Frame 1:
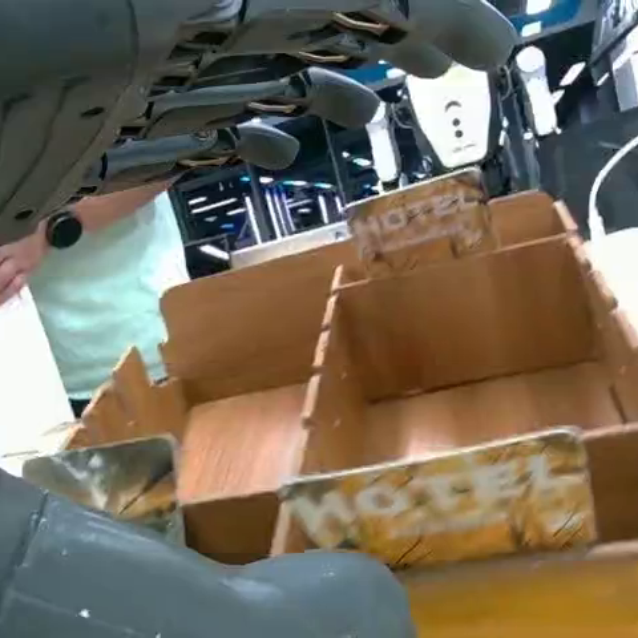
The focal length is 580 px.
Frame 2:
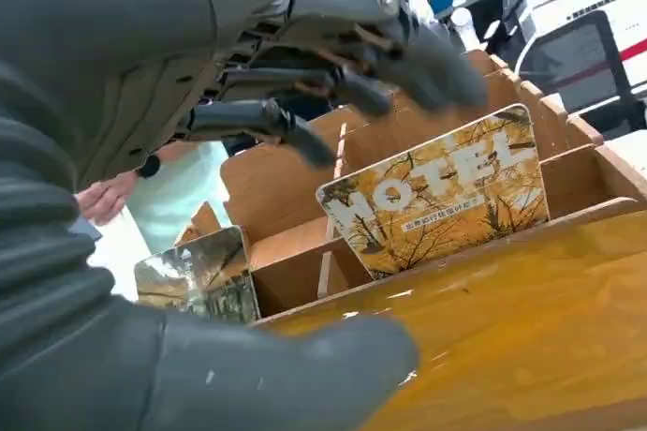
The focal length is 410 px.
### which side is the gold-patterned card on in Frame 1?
right

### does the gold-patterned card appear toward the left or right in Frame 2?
right

